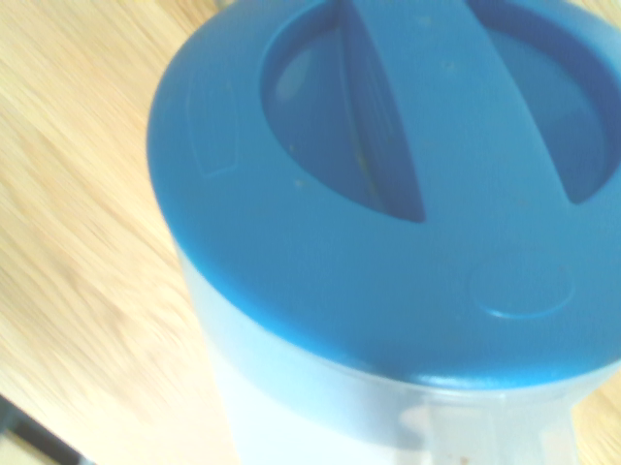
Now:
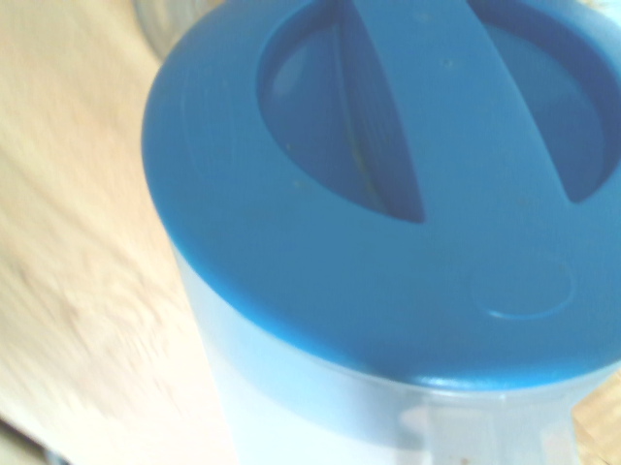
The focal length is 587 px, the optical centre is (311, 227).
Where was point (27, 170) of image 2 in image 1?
[81, 170]
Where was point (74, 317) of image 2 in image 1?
[119, 322]
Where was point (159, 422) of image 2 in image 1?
[199, 437]
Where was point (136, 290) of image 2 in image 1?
[182, 295]
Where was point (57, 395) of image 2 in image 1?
[98, 404]
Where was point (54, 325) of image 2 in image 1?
[99, 329]
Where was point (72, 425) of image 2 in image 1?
[111, 437]
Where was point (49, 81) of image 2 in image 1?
[108, 81]
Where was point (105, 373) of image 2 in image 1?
[147, 382]
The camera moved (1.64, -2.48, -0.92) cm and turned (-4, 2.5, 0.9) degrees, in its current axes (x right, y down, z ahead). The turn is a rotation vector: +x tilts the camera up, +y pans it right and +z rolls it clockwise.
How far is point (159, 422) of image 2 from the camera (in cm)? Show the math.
In image 1: (199, 437)
Lens distortion: small
Without the rotation = (199, 437) rotated by (4, -2.5, -0.9) degrees = (178, 395)
Parallax in y = 395 - 422 = -27 px
Pixels from centre = 395 - 227 = 168 px
Depth = (focal length * move down - pixels from centre * move ahead) / parallax = (587 * (-2.48) - 168 * (-0.92)) / (-27) = (-1455.76 - (-154.56)) / (-27) = -1301.2 / (-27) = 48.2 cm
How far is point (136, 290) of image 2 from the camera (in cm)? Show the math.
In image 1: (182, 295)
Lens distortion: small
Without the rotation = (182, 295) rotated by (4, -2.5, -0.9) degrees = (156, 256)
Parallax in y = 256 - 290 = -34 px
Pixels from centre = 256 - 227 = 29 px
Depth = (focal length * move down - pixels from centre * move ahead) / parallax = (587 * (-2.48) - 29 * (-0.92)) / (-34) = (-1455.76 - (-26.68)) / (-34) = -1429.08 / (-34) = 42.0 cm
